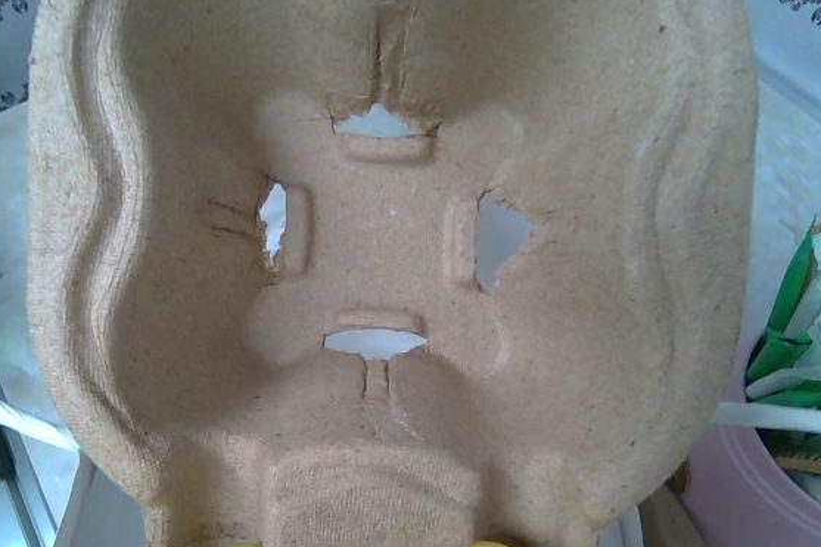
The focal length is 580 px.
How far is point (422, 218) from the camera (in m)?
0.113
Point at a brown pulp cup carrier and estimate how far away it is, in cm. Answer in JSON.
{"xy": [378, 261], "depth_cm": 11.4}
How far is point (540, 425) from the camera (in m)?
0.097
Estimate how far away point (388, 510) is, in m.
0.084
